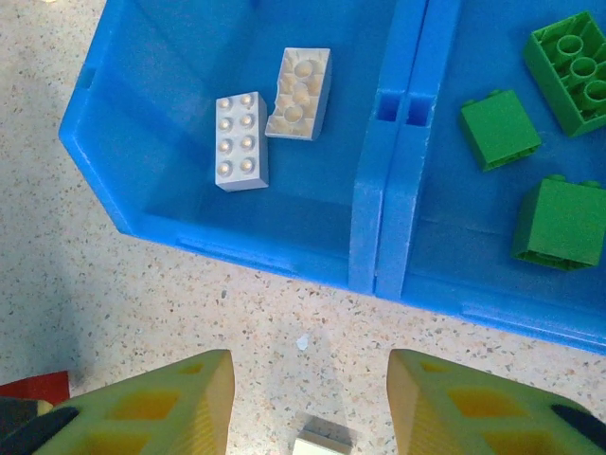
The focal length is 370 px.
* **the translucent blue three-compartment plastic tray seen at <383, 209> vs the green brick seen at <499, 132> gripper proximity:** translucent blue three-compartment plastic tray
